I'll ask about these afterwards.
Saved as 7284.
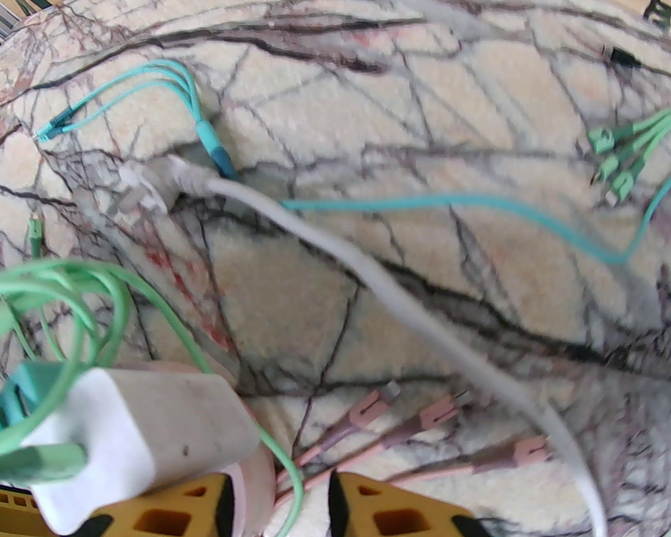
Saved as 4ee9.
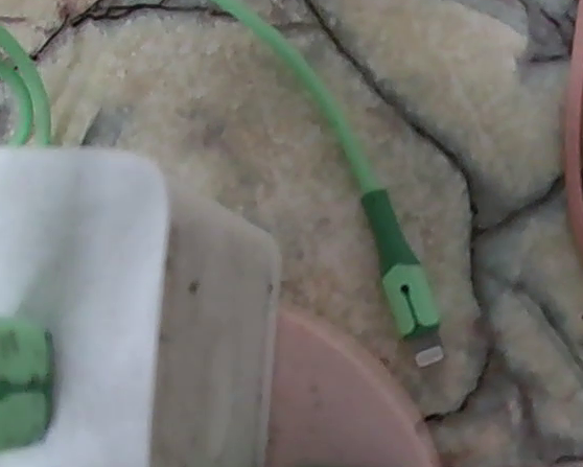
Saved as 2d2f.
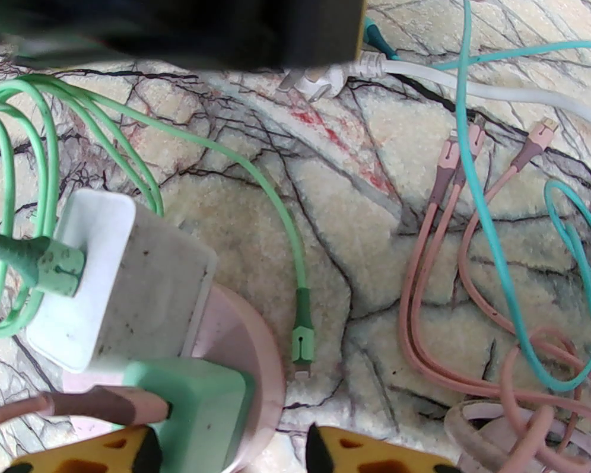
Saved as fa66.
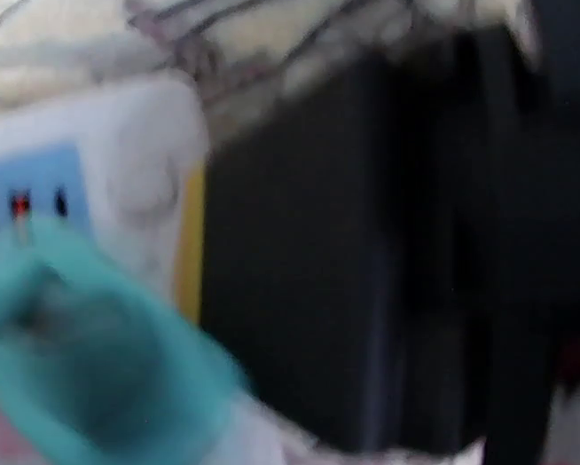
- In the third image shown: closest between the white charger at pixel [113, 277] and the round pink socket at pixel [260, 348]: The white charger.
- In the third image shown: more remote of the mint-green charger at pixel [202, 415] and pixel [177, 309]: Pixel [177, 309].
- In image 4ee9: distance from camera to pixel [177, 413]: 74 mm.
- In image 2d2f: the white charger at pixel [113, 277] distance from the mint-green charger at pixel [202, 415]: 44 mm.
